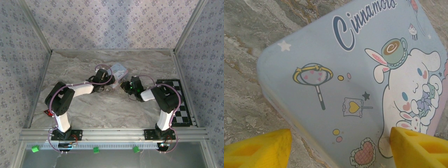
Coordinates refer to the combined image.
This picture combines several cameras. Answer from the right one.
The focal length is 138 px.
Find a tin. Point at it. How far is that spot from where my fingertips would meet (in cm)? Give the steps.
Where the fingertips would meet: pixel (338, 134), depth ≈ 9.3 cm
Tin: pixel (329, 52), depth ≈ 8.1 cm
Ahead = object depth - fingertip depth = 8.1 - 9.3 = -1.2 cm
Right of the fingertips ≈ -0.5 cm
Down from the fingertips ≈ -5.3 cm
Straight-line distance = √(ahead² + right² + down²) = √((-1.2)² + (-0.5)² + (-5.3)²) = 5.5 cm
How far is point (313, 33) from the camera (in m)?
0.078
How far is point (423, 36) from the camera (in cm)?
12.7
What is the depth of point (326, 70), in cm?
7.8
